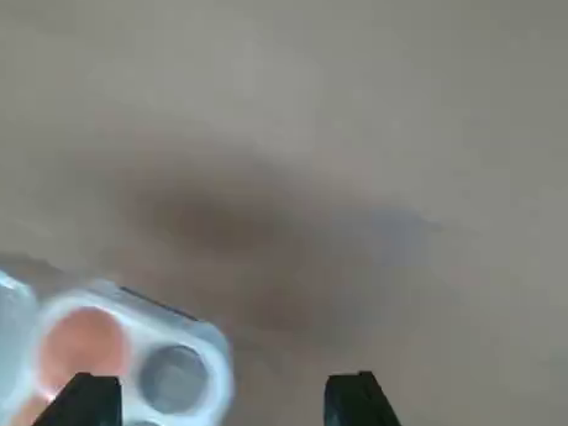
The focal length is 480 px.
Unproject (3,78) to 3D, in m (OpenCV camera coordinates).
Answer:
(-0.144, -0.069, 0.238)

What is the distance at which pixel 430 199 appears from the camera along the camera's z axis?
262mm

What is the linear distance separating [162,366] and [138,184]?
0.099 meters

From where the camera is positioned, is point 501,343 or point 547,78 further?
point 501,343

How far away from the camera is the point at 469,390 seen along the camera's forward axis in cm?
28.0

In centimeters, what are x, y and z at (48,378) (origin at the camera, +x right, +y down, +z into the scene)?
(-10.9, 7.7, 21.2)

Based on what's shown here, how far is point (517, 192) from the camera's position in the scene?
0.264 meters

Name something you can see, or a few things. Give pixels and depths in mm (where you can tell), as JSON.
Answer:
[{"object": "small tray", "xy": [125, 380]}, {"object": "egg", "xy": [84, 346], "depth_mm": 212}]

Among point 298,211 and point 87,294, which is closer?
point 87,294

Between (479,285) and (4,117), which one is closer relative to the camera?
(4,117)

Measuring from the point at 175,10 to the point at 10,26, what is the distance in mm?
84

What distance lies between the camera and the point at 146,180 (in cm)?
25.1

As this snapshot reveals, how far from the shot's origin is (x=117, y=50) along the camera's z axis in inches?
9.45

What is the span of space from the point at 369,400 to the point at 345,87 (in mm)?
174

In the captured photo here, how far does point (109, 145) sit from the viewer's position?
9.72 inches

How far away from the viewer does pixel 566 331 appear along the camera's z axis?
0.278m

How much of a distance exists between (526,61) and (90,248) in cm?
24.9

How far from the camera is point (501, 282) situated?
271 mm
